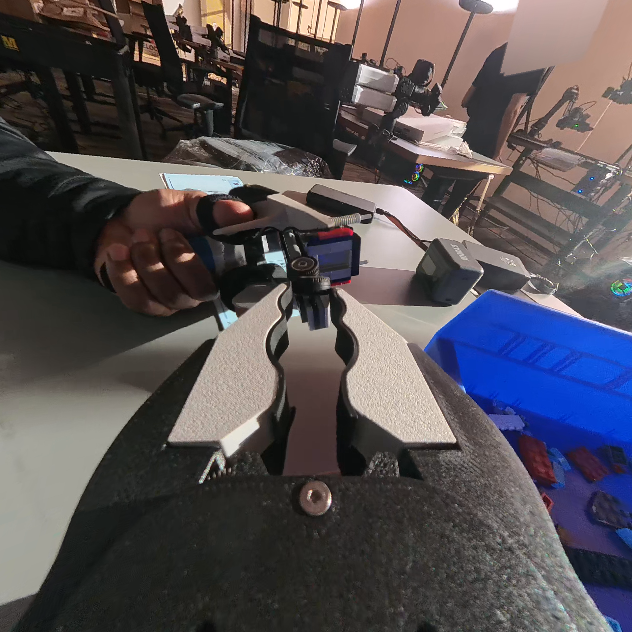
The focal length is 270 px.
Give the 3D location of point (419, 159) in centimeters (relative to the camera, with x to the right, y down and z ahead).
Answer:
(42.0, -63.2, 107.2)

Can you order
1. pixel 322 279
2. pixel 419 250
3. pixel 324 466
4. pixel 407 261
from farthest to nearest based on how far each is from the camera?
pixel 419 250 > pixel 407 261 > pixel 324 466 > pixel 322 279

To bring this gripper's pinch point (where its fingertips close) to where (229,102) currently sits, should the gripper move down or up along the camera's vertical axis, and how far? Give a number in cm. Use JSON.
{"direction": "up", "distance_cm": 289.4}

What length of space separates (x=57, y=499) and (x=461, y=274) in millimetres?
390

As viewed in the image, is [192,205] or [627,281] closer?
[192,205]

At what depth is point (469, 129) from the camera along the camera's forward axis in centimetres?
203.8

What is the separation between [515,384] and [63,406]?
0.352 m

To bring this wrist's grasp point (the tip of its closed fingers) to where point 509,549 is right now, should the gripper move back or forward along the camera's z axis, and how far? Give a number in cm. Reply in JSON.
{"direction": "back", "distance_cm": 10.8}

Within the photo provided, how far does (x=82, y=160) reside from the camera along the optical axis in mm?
415

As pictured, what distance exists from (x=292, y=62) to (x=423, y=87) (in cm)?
56.6

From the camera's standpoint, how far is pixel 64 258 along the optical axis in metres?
0.242

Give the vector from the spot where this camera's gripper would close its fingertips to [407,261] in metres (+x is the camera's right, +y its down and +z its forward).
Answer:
(0.147, -0.072, 0.269)

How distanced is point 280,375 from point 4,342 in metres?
0.242

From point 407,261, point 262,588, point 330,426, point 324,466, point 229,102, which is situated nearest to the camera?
point 262,588

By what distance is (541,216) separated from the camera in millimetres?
2668

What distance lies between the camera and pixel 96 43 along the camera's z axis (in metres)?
1.187

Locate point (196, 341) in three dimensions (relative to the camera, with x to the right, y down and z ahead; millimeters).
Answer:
(-104, 23, 231)

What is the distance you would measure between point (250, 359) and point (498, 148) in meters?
2.624

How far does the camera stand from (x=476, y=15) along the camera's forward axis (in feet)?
10.640

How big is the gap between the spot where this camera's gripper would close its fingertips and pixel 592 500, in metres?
0.266

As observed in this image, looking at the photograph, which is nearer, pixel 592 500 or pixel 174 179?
pixel 592 500

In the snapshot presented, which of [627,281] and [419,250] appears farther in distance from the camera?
[627,281]

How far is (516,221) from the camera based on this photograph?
2.582 metres

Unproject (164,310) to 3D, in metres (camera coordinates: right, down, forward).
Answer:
(-0.120, -0.004, 0.210)

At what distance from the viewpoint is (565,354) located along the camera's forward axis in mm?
215

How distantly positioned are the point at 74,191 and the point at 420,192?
14.555 feet

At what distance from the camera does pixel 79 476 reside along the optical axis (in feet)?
0.492
